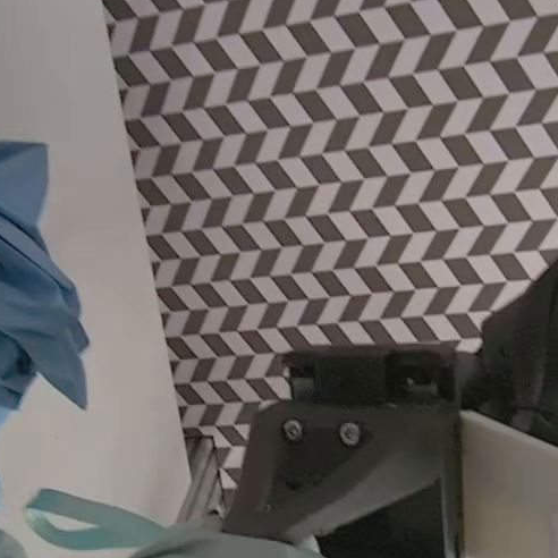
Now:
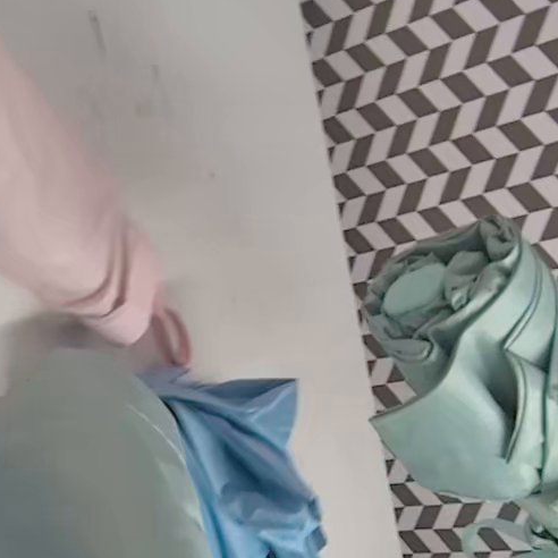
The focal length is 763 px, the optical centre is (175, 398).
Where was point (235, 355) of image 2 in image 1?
out of view
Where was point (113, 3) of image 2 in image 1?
out of view
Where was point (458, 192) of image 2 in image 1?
out of view
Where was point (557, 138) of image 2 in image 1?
out of view
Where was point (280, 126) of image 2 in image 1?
out of view
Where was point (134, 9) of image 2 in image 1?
out of view
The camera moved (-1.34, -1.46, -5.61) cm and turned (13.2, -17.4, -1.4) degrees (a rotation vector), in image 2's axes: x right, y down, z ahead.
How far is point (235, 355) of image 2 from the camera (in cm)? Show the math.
Match in image 1: out of view, so can't triangulate
Depth by eye ~ 50.0 cm
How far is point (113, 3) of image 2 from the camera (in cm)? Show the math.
Match in image 1: out of view, so can't triangulate
Depth by eye ~ 42.9 cm
